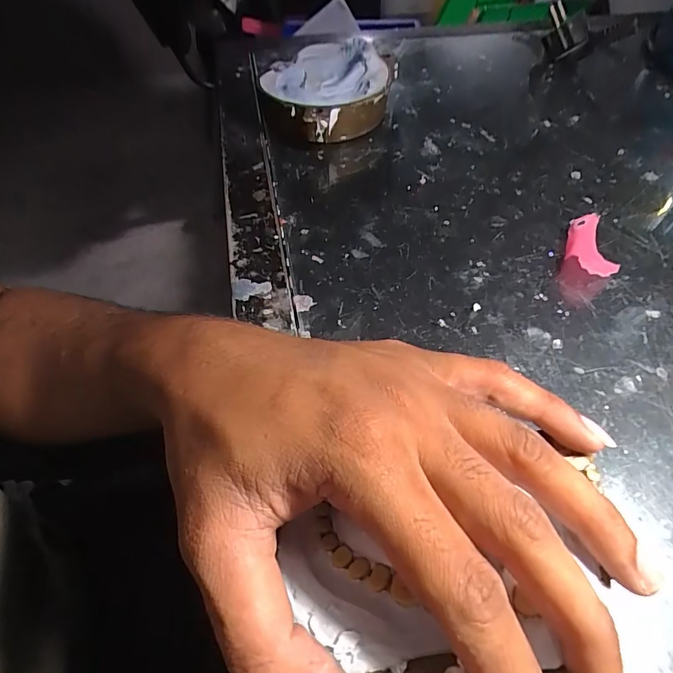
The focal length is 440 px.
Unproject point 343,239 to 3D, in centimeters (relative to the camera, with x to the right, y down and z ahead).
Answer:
(0.4, -5.8, 26.4)

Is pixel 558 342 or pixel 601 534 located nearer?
pixel 601 534

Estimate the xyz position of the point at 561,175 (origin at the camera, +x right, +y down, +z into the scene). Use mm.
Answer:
(153, -110, 298)

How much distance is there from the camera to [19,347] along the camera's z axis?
243mm

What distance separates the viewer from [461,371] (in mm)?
162

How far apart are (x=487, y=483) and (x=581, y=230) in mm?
199

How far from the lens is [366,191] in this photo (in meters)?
0.296

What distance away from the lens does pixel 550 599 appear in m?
0.114

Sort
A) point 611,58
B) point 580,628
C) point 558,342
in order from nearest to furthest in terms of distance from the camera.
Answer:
point 580,628, point 558,342, point 611,58

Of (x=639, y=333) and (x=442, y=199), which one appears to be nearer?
(x=639, y=333)

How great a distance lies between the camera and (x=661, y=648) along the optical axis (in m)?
0.148

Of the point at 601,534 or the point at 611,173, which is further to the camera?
the point at 611,173

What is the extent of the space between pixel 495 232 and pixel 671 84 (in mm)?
258

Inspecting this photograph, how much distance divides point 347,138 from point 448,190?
90 mm

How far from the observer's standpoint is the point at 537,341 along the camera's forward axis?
22.1cm

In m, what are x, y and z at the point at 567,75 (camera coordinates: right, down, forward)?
(0.198, -0.224, 0.374)

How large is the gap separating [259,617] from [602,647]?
3.42 inches

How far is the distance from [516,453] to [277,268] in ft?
0.552

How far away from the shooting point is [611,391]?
8.09 inches

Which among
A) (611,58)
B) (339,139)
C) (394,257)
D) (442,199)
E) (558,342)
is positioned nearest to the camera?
(558,342)

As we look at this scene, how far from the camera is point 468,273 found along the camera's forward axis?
9.74 inches

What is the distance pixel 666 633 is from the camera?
151 millimetres

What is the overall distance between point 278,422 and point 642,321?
8.20 inches
